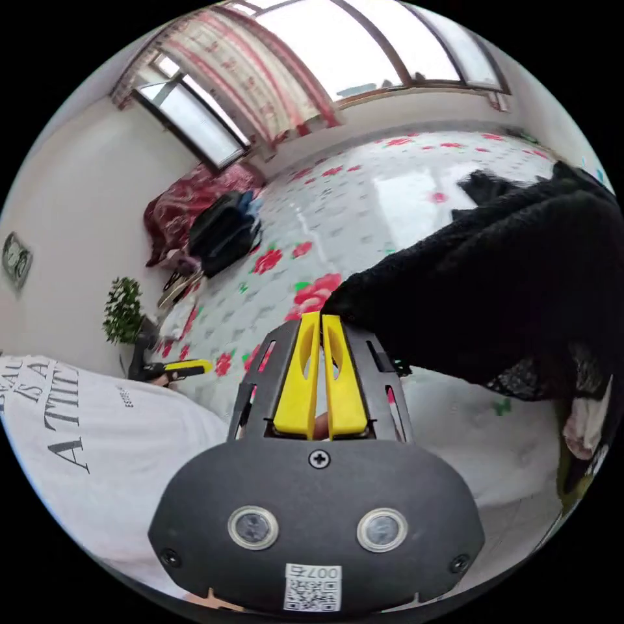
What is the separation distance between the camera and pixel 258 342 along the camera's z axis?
49.6cm

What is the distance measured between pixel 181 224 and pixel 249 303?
1.119 m

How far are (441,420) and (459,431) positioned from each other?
0.036 m

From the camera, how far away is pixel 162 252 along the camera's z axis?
3.887 feet

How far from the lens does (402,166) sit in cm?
63.4

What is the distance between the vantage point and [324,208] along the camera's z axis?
0.711 m

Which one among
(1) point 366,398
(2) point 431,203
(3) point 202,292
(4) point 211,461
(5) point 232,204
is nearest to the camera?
(4) point 211,461

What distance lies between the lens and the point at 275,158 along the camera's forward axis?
1.380m

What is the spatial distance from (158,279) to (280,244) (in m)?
1.334

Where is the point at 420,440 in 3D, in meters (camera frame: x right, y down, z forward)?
(0.165, 0.185, 0.217)

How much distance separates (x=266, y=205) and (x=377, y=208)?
2.949 feet

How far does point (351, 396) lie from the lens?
69 millimetres

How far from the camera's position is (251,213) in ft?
2.498

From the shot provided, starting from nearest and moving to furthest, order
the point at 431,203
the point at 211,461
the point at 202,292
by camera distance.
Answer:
the point at 211,461 → the point at 431,203 → the point at 202,292

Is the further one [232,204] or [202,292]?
[202,292]

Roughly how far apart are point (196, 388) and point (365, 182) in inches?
42.51

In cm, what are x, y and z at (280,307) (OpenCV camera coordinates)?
(-9.5, -3.3, 52.4)

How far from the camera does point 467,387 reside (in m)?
0.218

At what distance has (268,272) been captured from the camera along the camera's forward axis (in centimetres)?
65.6

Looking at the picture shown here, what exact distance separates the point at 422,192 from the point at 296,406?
29.24 inches

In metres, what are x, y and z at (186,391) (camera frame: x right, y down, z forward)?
(-0.469, 0.268, 0.556)

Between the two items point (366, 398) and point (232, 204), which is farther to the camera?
point (232, 204)

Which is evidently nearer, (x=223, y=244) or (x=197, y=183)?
(x=223, y=244)
